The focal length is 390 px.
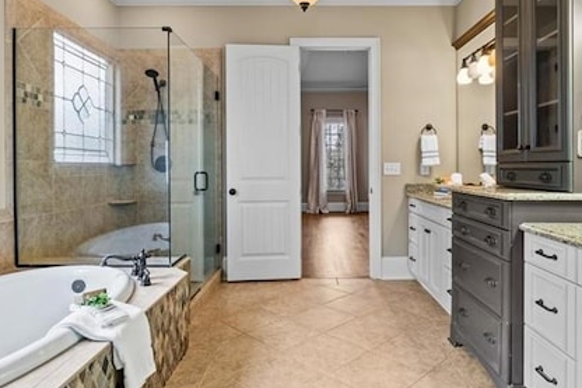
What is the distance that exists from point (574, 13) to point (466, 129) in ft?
5.97

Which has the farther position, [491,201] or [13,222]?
[13,222]

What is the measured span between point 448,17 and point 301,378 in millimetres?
3471

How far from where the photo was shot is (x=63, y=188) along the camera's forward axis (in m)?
2.90

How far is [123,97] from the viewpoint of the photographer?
10.8ft

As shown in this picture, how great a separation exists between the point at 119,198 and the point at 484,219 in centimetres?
278

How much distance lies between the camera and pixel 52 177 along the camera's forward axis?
110 inches

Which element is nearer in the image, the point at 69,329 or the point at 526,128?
the point at 69,329

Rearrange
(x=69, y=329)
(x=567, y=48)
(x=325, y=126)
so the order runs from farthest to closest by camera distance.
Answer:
(x=325, y=126) > (x=567, y=48) > (x=69, y=329)

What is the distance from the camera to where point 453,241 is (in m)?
2.42

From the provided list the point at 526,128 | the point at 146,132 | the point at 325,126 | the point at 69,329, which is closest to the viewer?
the point at 69,329

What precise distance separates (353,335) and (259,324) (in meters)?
0.67

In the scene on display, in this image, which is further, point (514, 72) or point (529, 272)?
point (514, 72)

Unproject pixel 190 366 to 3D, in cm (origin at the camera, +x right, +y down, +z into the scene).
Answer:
(-56, 96, 228)

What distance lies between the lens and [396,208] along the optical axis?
3.82 meters

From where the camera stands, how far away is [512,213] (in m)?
1.78

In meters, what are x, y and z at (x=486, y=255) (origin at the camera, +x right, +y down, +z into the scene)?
(1.03, 0.32, 2.01)

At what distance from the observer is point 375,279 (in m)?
3.82

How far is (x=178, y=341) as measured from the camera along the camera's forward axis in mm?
2297

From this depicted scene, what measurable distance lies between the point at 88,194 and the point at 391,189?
8.81 feet

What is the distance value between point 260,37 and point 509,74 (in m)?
2.35

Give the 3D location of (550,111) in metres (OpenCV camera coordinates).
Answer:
(1.39, -0.44, 1.97)

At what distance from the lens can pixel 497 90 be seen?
2.49 m
